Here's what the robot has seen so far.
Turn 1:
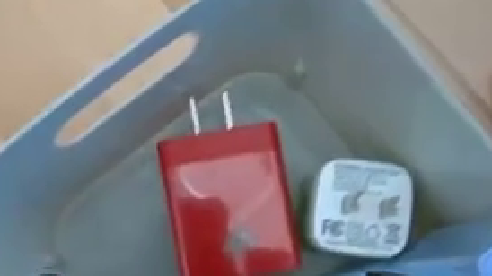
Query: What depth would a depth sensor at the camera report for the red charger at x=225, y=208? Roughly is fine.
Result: ~0.21 m
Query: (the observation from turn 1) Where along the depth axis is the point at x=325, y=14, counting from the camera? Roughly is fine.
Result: ~0.20 m
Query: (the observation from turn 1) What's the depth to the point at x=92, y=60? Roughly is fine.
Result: ~0.25 m
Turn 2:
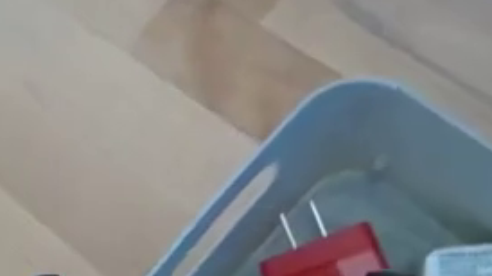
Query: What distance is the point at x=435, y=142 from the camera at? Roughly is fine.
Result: ~0.20 m
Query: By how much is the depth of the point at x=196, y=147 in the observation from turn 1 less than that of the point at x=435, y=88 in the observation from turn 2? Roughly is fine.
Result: 0.06 m
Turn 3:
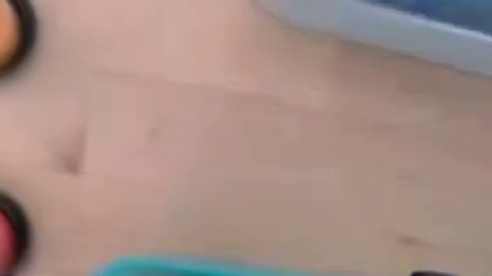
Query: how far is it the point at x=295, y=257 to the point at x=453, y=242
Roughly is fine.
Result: ~0.07 m
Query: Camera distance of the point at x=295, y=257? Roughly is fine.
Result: ~0.25 m
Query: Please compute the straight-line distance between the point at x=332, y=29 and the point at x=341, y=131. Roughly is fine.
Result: ~0.04 m
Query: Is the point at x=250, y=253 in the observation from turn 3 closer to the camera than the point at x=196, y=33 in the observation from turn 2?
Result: Yes
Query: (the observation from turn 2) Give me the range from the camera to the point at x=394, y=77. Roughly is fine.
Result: ~0.28 m
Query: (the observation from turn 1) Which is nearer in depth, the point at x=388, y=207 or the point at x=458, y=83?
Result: The point at x=388, y=207
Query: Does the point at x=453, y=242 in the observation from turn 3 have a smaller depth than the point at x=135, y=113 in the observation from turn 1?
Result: No
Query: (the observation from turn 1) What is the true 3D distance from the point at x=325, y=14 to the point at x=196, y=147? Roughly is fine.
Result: ~0.06 m
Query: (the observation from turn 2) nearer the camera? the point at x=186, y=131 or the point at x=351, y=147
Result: The point at x=351, y=147
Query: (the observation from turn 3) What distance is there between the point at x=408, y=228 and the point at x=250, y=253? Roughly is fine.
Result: ~0.07 m
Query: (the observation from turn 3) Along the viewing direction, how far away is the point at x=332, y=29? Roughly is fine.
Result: ~0.25 m
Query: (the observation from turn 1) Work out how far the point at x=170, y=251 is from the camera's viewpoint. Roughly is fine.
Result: ~0.23 m
